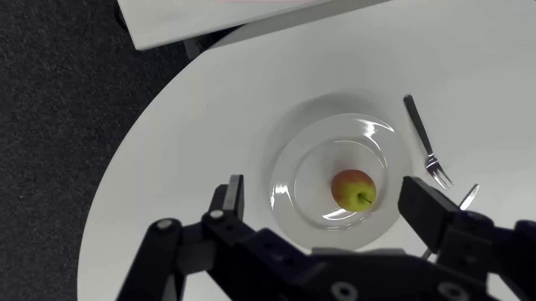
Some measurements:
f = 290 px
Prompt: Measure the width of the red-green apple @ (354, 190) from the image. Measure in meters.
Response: It's about 0.068 meters across.

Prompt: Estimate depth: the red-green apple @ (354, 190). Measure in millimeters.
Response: I'd say 435 millimeters.

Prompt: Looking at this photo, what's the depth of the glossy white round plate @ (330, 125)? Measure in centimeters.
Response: Its depth is about 45.8 centimeters.

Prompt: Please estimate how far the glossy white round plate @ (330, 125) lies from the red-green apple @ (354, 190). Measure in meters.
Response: About 0.108 meters.

